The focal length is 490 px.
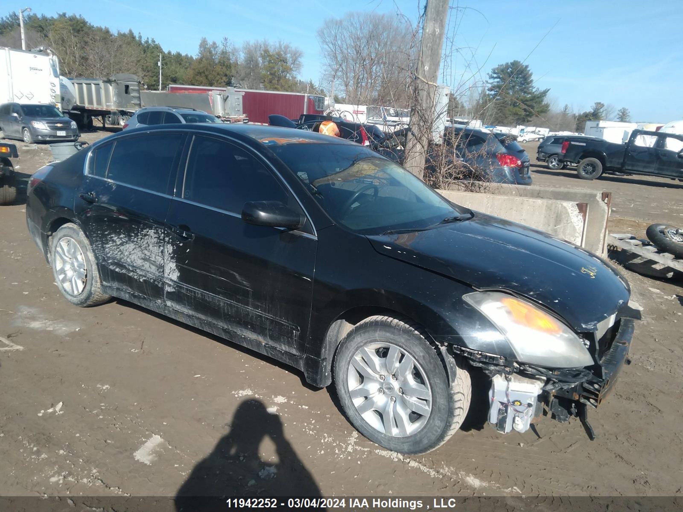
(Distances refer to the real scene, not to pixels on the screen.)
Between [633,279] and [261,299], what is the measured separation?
5412 millimetres

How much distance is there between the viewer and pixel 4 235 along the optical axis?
6.91m

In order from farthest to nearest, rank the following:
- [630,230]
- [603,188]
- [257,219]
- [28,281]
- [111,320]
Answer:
[603,188] → [630,230] → [28,281] → [111,320] → [257,219]

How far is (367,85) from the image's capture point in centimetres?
761

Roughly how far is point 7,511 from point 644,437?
3593 mm

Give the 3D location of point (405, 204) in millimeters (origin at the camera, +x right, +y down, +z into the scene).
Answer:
(470, -376, 3641)

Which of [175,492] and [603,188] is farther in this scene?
[603,188]

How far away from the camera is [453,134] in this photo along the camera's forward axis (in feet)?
22.9

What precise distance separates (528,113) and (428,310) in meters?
5.21

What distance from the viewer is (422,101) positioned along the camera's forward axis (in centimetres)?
657

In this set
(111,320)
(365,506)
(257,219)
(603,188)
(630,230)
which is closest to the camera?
(365,506)

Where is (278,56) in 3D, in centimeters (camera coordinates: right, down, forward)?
(-764, -2415, 5991)

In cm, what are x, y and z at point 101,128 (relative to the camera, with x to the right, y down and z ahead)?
(-1465, -779, 3019)

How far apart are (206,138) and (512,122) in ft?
21.4

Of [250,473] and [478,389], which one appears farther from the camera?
[478,389]

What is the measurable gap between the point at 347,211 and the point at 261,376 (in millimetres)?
1413

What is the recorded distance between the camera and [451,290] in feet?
8.61

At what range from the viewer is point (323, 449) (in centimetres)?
290

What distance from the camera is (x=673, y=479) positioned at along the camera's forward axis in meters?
2.79

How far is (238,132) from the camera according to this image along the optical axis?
11.9 feet

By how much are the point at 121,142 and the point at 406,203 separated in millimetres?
2493

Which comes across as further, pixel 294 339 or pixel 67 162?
pixel 67 162

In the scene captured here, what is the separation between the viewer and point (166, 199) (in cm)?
372
